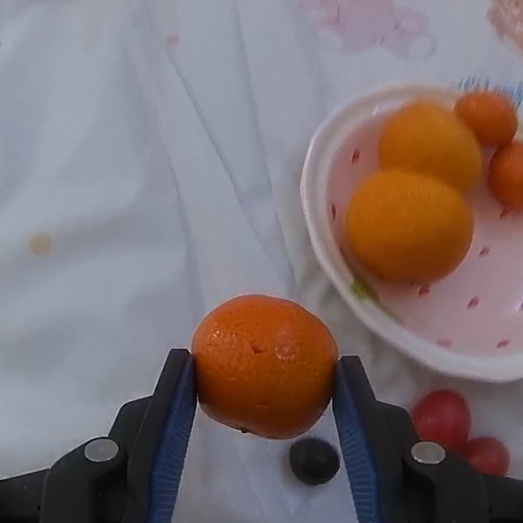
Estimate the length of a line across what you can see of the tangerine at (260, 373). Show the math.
Physical size ≈ 3.8 cm
Edges: (251, 434), (273, 296)
Size in the image = √((273 - 251)² + (434 - 296)²) = 140 px
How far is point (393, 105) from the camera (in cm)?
27.0
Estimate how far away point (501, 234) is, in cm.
25.8
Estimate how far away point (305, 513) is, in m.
0.18
